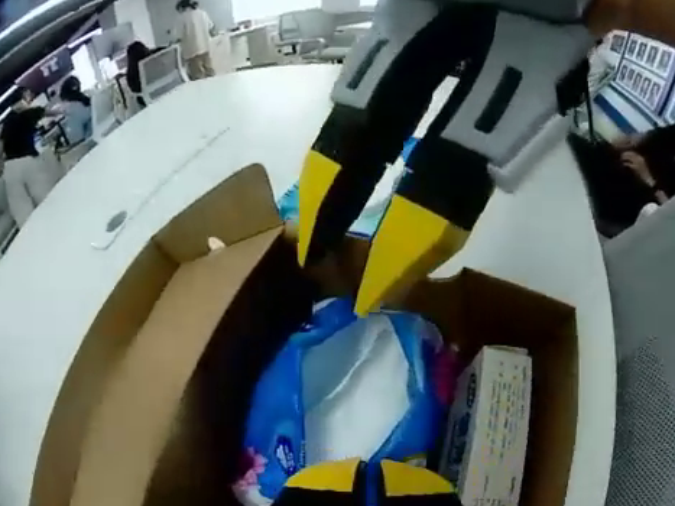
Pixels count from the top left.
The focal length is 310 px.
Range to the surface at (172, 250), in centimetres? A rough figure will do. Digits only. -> 24
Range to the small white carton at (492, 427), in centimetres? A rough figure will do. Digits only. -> 10
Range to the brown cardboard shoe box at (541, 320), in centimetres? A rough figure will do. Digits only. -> 12
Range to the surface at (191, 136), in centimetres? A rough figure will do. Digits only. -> 49
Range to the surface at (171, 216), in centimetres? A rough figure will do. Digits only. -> 33
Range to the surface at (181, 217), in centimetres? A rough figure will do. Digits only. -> 21
